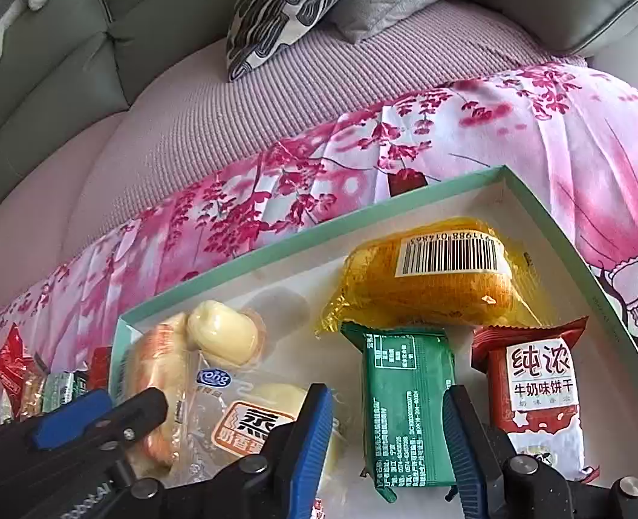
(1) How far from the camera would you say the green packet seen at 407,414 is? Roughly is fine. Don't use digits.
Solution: five inches
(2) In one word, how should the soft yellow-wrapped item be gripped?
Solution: Gently
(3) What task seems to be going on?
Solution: A robot or hand-held gripper seems to be sorting or picking up packaged snacks in a shallow box.
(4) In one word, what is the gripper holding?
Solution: Nothing
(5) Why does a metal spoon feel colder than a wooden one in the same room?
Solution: Metal conducts heat away from your hand faster than wood does.
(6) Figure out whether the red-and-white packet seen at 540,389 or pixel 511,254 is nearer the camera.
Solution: the red-and-white packet seen at 540,389
